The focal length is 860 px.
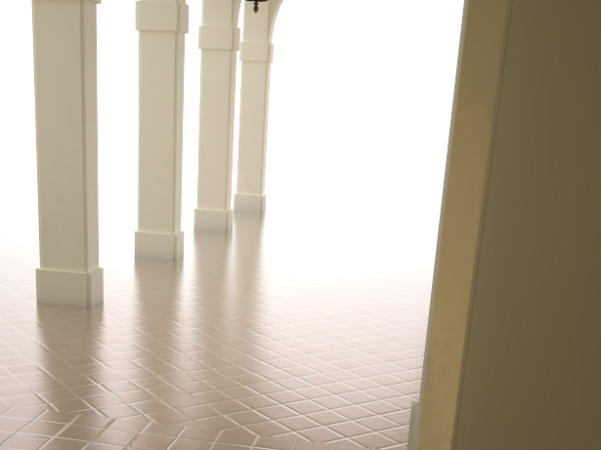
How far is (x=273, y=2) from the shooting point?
70.3 ft

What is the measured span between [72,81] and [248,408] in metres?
5.04

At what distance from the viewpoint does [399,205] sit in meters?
25.6

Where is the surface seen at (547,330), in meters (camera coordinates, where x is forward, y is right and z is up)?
(0.67, 0.19, -0.08)

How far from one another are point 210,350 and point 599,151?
28.1 ft

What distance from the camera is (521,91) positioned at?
114 centimetres

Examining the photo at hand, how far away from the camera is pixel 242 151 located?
2188 cm

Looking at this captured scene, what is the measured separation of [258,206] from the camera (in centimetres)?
2194

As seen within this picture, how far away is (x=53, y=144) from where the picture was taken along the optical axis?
1050cm

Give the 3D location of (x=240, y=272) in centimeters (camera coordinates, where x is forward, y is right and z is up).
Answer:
(1357, -94, -75)

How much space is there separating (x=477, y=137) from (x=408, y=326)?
20.2ft

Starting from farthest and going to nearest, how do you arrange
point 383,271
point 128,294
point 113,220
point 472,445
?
point 113,220, point 383,271, point 128,294, point 472,445

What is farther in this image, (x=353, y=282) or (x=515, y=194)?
(x=353, y=282)

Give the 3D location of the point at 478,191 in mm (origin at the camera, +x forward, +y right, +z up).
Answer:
(4721, 937, 162)

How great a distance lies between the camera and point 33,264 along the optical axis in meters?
13.3

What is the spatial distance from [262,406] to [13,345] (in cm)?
306

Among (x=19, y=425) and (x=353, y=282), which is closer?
(x=19, y=425)

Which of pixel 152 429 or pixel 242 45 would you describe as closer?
pixel 152 429

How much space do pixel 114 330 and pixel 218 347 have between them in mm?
1304

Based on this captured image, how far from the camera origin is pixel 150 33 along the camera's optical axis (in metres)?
14.1

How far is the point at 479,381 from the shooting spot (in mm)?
1234

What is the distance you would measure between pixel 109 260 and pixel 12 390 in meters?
6.88

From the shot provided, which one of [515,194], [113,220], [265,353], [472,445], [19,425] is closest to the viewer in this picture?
[515,194]
